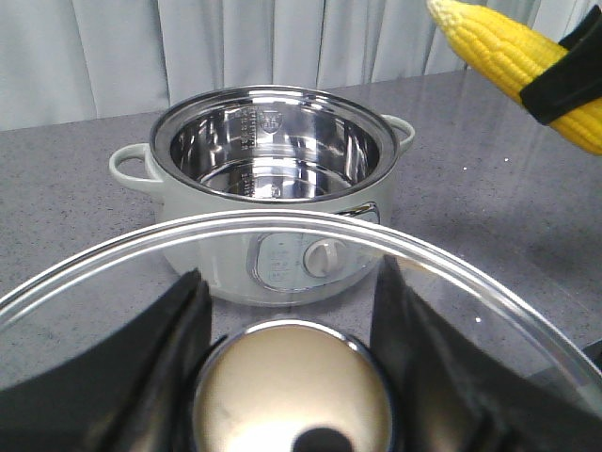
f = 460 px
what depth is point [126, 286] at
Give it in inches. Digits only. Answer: 17.8
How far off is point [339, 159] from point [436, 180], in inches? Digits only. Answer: 7.5
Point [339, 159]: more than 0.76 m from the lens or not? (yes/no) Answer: No
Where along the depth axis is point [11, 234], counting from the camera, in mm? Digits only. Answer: 508
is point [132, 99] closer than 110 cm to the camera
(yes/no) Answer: Yes
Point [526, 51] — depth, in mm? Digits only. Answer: 332
